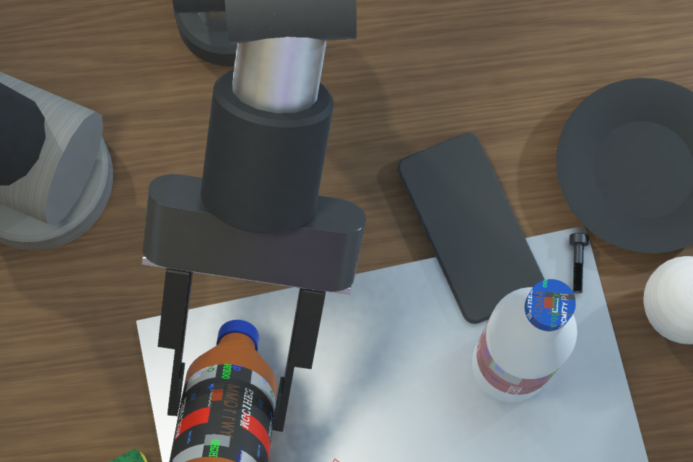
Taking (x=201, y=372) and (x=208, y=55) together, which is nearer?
(x=201, y=372)

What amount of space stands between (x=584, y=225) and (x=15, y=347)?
0.45 meters

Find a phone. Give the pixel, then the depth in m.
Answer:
(468, 224), 1.178 m

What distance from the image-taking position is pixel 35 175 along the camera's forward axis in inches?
41.80

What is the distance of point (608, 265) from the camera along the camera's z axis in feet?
3.88

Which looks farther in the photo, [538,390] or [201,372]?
[538,390]

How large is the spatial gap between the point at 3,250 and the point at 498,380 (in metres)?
0.40

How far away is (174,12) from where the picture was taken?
1199 mm

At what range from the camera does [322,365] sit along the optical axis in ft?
3.80

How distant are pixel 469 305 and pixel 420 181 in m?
0.11

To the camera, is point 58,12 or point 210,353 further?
point 58,12

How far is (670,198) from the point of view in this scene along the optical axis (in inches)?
46.80

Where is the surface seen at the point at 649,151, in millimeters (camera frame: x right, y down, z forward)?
(241, -64, 1199)

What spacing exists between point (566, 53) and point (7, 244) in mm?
473

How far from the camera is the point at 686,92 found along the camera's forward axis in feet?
3.93

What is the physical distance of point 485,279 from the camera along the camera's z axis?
1168 mm

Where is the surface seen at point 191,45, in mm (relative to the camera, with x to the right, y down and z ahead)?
(-124, -148, 1201)

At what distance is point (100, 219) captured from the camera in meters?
1.19
